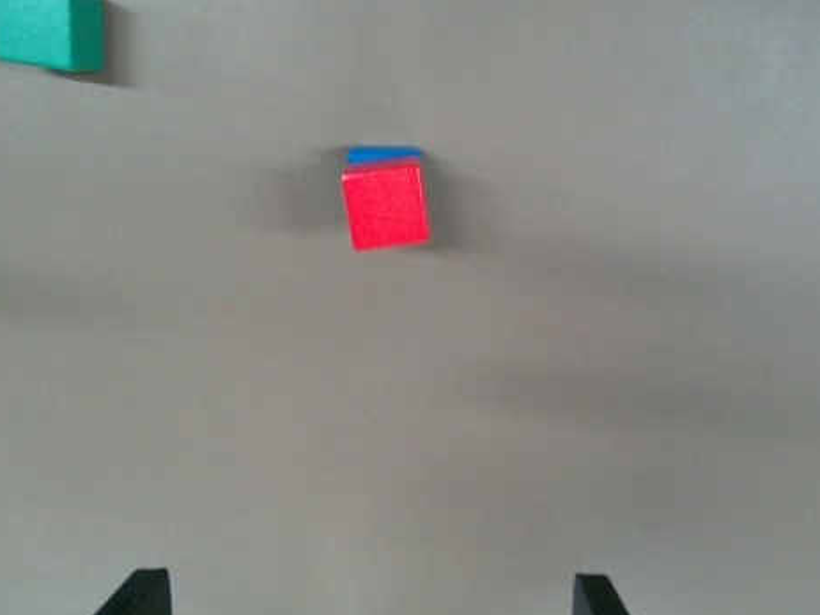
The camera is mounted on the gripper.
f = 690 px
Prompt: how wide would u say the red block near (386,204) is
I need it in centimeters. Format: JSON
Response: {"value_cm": 4.7}

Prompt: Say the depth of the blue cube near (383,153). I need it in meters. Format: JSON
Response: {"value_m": 0.468}

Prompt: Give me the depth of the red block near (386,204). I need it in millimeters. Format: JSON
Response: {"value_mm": 432}

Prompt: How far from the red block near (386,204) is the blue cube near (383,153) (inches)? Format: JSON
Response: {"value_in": 2.2}

